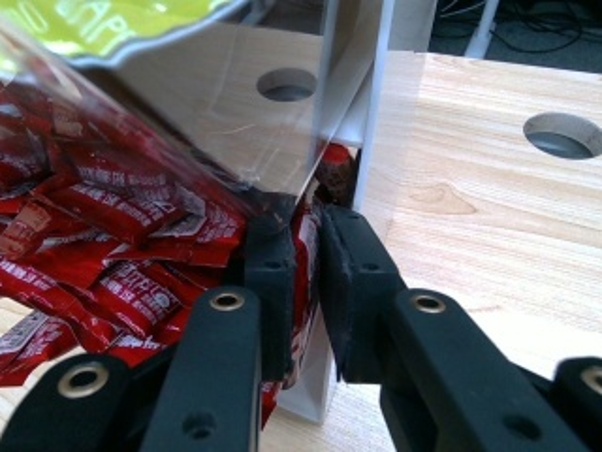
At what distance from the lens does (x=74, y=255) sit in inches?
4.13

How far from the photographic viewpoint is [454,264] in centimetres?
22.6

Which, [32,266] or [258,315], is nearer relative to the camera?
[258,315]

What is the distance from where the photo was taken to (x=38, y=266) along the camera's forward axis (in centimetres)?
10.1

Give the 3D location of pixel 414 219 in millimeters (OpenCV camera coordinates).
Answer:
(67, -4, 247)

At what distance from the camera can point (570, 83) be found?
326mm

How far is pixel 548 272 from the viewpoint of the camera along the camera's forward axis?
22.1cm

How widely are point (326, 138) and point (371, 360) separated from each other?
4.6 cm

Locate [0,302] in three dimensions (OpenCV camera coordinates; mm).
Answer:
(-173, 44, 222)

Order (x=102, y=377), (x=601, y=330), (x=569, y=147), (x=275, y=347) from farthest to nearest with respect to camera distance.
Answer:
(x=569, y=147)
(x=601, y=330)
(x=275, y=347)
(x=102, y=377)

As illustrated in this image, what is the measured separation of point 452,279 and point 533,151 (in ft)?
0.402

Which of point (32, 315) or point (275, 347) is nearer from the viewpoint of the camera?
point (275, 347)

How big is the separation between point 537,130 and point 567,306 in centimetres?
15.6

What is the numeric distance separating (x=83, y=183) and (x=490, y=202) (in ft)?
0.760

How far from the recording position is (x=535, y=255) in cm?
22.8

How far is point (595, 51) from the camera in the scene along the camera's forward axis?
1.530 metres

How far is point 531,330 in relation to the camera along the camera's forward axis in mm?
201
